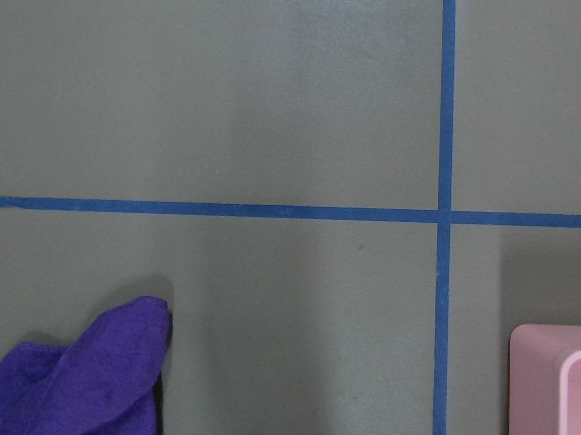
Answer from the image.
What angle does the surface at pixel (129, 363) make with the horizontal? ~44 degrees
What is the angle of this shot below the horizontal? ~84 degrees
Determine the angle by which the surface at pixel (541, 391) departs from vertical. ~5 degrees
